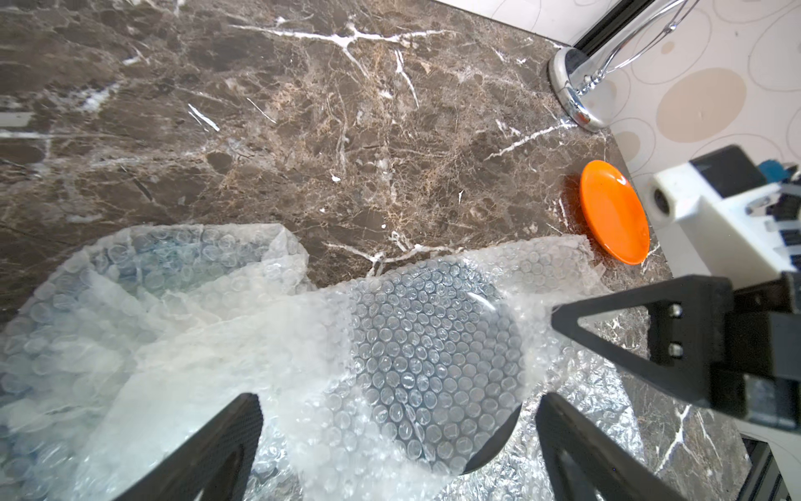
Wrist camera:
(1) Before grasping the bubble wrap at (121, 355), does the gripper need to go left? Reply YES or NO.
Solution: YES.
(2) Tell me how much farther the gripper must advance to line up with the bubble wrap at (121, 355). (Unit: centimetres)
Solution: Looks like 3.4 centimetres.
